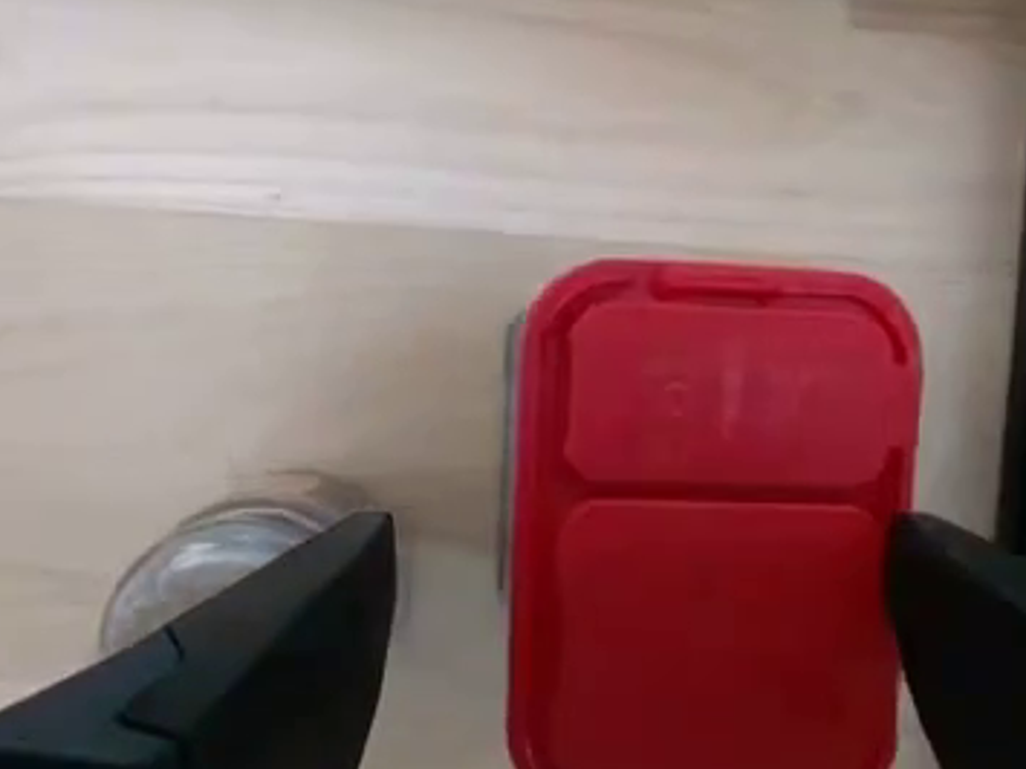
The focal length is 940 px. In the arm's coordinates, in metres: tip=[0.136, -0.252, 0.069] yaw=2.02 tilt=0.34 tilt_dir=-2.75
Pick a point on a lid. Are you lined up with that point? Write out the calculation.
Lid: pixel (718, 380)
Spot straight below the gripper: (643, 544)
Offset right in the image ≈ 0.008 m
Offset up in the image ≈ 0.019 m
Image right, in the arm's axes = (cos(yaw), sin(yaw)) = (cos(2.02), sin(2.02)) = (-0.434, 0.901)
Image up, in the arm's axes = (-sin(yaw), cos(yaw)) = (-0.901, -0.434)
Move = offset right × image right + offset up × image up = 0.008 × (-0.434, 0.901) + 0.019 × (-0.901, -0.434) = (-0.021, -0.001) m
New position = tip + move = (0.136, -0.252) + (-0.021, -0.001) = (0.115, -0.253) m
Length of the move = √((-0.021)² + (-0.001)²) = 0.021 m
Lined up (within 0.02 m)? 0.021 ≥ 0.02, so no
